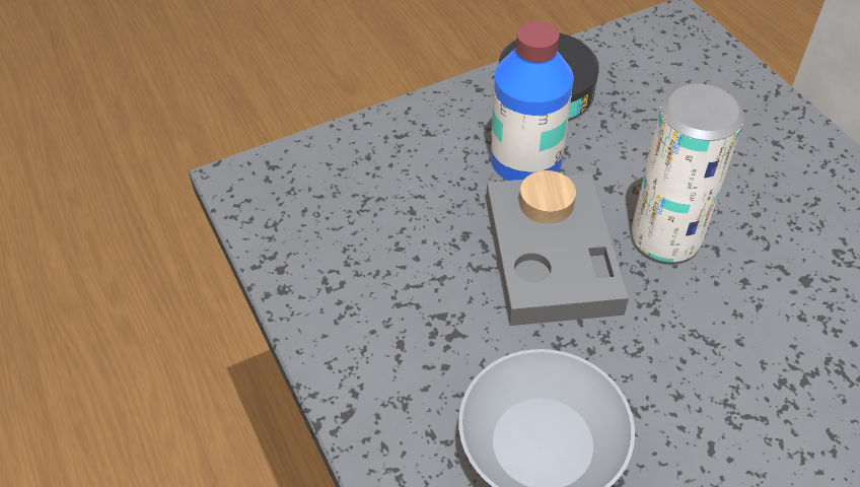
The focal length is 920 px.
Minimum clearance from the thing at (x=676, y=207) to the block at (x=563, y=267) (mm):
21
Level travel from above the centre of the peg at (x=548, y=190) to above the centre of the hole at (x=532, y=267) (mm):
63
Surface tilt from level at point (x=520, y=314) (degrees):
90
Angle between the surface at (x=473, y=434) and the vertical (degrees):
38
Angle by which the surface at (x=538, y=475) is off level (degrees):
0
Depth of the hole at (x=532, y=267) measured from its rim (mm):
8
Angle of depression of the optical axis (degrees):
51
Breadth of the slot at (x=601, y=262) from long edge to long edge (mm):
13
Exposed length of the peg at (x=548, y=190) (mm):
14
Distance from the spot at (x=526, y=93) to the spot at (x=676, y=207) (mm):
135
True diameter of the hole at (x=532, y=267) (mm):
27
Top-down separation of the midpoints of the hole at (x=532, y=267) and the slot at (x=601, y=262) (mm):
49
